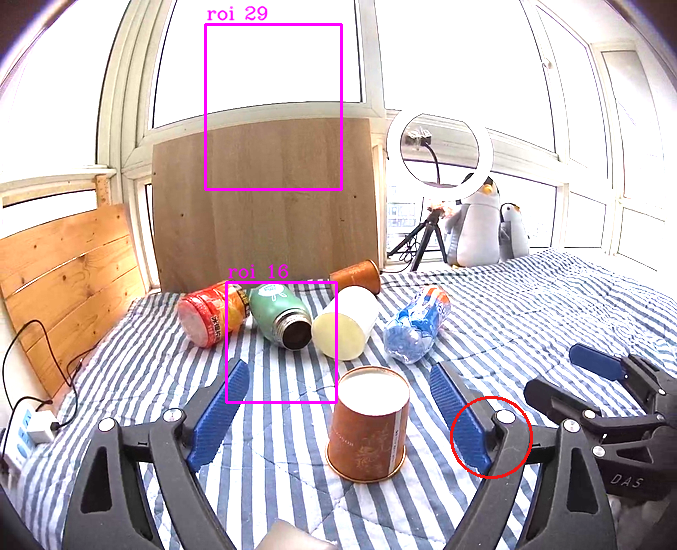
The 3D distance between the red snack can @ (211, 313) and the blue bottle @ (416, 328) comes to 280mm.
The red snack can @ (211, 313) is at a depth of 341mm.
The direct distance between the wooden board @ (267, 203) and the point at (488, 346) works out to 520mm.
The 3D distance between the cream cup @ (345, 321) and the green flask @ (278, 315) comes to 93mm.
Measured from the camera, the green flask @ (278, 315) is 341mm away.
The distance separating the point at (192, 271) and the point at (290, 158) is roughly 351mm.
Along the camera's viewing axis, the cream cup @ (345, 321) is 316mm out.
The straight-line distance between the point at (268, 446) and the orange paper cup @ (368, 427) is 116mm.
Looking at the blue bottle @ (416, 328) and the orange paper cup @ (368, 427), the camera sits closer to the orange paper cup.
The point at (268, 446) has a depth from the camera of 208mm.
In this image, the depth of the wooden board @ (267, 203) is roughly 548mm.
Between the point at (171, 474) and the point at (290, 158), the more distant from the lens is the point at (290, 158).
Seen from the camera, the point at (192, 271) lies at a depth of 551mm.
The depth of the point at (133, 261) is 546mm.
